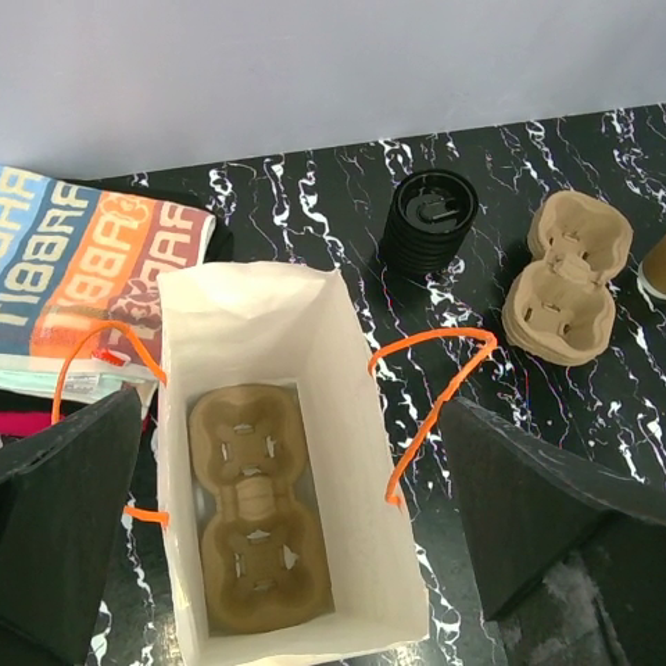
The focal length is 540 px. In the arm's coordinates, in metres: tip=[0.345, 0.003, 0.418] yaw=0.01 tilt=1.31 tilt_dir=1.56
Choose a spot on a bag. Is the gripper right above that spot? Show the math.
Bag: at (262, 322)
Spot straight below the gripper: (263, 538)
Gap right in the image ≈ -0.009 m
Gap up in the image ≈ 0.130 m
Image right, in the arm's axes = (cos(yaw), sin(yaw)) = (cos(0.01), sin(0.01)) = (1.000, 0.010)
Image up, in the arm's axes = (-sin(yaw), cos(yaw)) = (-0.010, 1.000)
Move = gap right * image right + gap up * image up = -0.009 * (1.000, 0.010) + 0.130 * (-0.010, 1.000) = (-0.010, 0.130) m
Target = tip + move = (0.345, 0.003) + (-0.010, 0.130) = (0.335, 0.133) m
Distance to move = sqrt((-0.010)^2 + 0.130^2) = 0.130 m
Lined up (within 0.02 m)? 0.130 >= 0.02, so no
